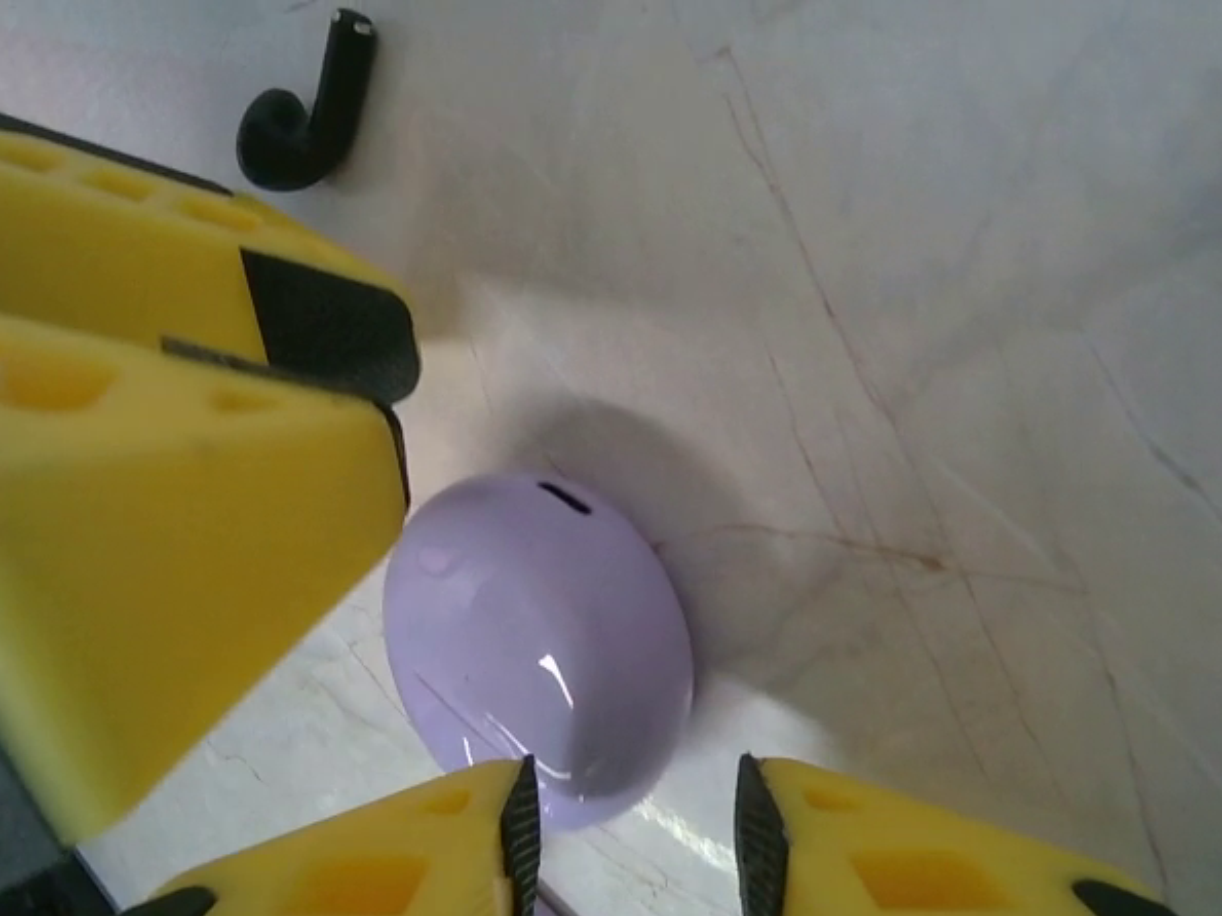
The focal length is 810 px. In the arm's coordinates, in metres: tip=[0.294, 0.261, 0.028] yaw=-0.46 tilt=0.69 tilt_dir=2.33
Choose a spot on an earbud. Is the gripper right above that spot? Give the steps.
Earbud: at (288, 148)
Going straight down, the gripper lands at: (678, 766)
Offset right in the picture ≈ -0.074 m
Offset up in the picture ≈ 0.080 m
Picture right, in the arm's axes = (cos(yaw), sin(yaw)) = (cos(-0.46), sin(-0.46)) = (0.896, -0.444)
Picture up, in the arm's axes = (-sin(yaw), cos(yaw)) = (0.444, 0.896)
Move = offset right × picture right + offset up × picture up = -0.074 × (0.896, -0.444) + 0.080 × (0.444, 0.896) = (-0.031, 0.105) m
New position = tip + move = (0.294, 0.261) + (-0.031, 0.105) = (0.263, 0.366) m
Length of the move = √((-0.031)² + 0.105²) = 0.109 m
Lined up (within 0.02 m)? 0.109 ≥ 0.02, so no
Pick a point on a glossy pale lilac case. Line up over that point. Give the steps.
Glossy pale lilac case: at (535, 621)
Going straight down, the gripper lands at: (678, 766)
Offset right in the picture ≈ -0.015 m
Offset up in the picture ≈ 0.019 m
Picture right, in the arm's axes = (cos(yaw), sin(yaw)) = (cos(-0.46), sin(-0.46)) = (0.896, -0.444)
Picture up, in the arm's axes = (-sin(yaw), cos(yaw)) = (0.444, 0.896)
Move = offset right × picture right + offset up × picture up = -0.015 × (0.896, -0.444) + 0.019 × (0.444, 0.896) = (-0.005, 0.024) m
New position = tip + move = (0.294, 0.261) + (-0.005, 0.024) = (0.289, 0.285) m
Length of the move = √((-0.005)² + 0.024²) = 0.025 m
Lined up before the move (within 0.02 m)? 0.025 ≥ 0.02, so no
